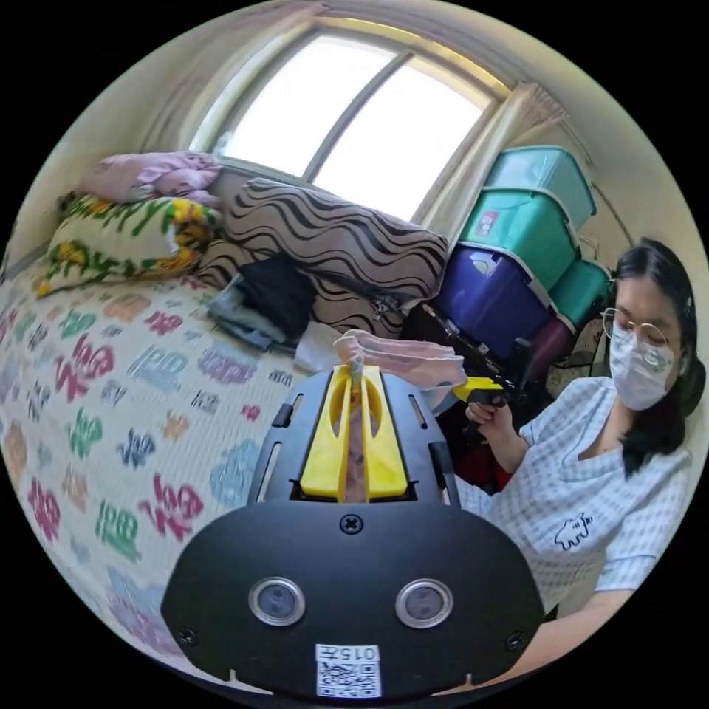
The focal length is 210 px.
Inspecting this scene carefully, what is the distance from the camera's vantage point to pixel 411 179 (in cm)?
96.4

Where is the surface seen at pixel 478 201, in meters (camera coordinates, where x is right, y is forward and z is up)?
(0.566, 0.693, 0.755)

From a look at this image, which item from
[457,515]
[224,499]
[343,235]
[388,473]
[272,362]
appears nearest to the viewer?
[457,515]

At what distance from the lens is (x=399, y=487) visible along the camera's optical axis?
6.1 centimetres

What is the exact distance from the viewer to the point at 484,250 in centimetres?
63.2

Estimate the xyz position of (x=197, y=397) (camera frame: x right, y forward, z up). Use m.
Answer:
(-0.367, 0.386, -0.080)

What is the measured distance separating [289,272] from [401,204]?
0.890 metres

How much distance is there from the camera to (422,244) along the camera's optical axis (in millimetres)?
773

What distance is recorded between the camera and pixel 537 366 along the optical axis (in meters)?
0.726

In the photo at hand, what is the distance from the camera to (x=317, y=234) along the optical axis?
0.748 meters

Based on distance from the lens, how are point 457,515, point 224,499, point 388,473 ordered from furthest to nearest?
1. point 224,499
2. point 388,473
3. point 457,515

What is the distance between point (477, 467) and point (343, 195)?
1.647 meters

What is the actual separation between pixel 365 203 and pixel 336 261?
626mm

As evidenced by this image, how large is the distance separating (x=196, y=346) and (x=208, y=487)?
39.2cm

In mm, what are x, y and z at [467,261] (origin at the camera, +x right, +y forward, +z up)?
(454, 728, 419)

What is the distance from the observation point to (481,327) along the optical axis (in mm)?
678

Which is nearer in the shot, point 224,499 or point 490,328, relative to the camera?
point 224,499

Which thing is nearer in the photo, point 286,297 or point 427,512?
point 427,512

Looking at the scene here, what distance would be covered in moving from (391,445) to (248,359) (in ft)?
1.957

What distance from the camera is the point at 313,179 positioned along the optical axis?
3.063 feet

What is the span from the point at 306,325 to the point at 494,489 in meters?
1.050

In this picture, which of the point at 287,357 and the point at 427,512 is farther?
the point at 287,357

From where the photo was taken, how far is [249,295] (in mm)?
608
